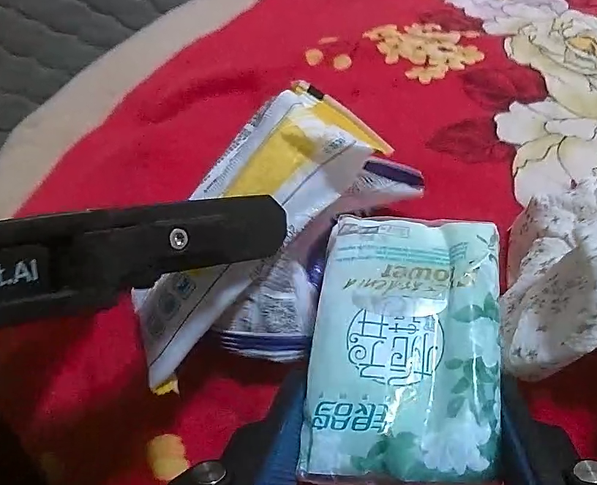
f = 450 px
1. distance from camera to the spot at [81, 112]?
The camera sees the spot at [81, 112] at a depth of 0.390 m.
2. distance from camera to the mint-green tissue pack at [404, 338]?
The camera sees the mint-green tissue pack at [404, 338] at a depth of 0.107 m.
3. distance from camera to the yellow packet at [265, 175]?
The camera sees the yellow packet at [265, 175] at a depth of 0.145 m.
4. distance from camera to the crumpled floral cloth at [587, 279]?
The camera sees the crumpled floral cloth at [587, 279] at a depth of 0.092 m.
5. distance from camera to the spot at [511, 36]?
The camera sees the spot at [511, 36] at a depth of 0.284 m.
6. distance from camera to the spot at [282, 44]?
The camera sees the spot at [282, 44] at a depth of 0.333 m.
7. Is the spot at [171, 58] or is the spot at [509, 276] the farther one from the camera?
Ranking the spot at [171, 58] and the spot at [509, 276] by depth, the farther comes out as the spot at [171, 58].
